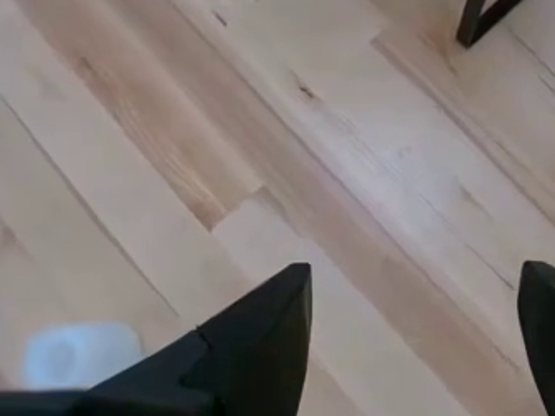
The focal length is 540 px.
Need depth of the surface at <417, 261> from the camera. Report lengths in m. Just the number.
0.31

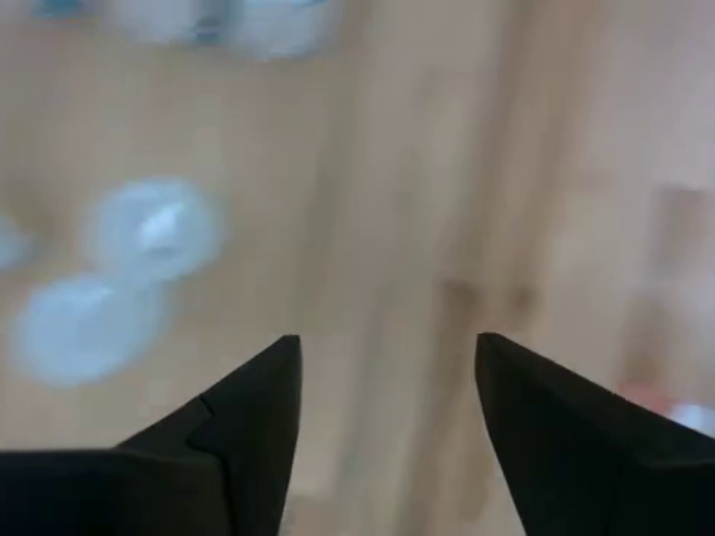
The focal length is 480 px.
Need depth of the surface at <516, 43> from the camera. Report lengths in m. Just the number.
0.37

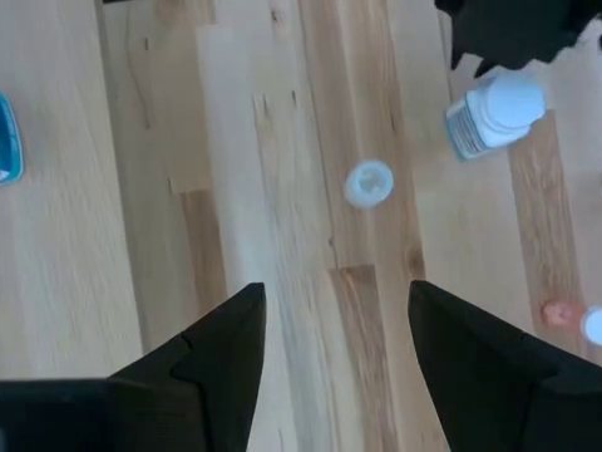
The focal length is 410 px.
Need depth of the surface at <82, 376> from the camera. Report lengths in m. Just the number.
0.21

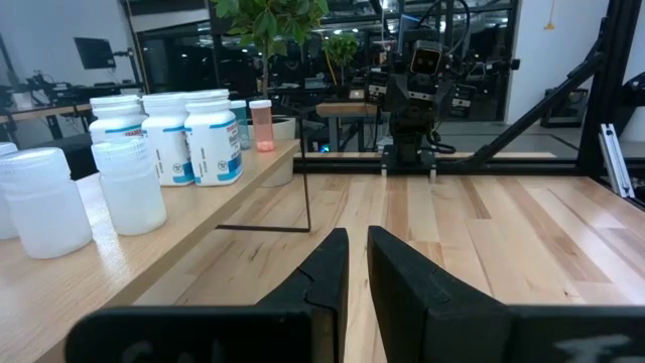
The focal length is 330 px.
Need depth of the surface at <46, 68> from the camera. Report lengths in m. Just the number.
3.39

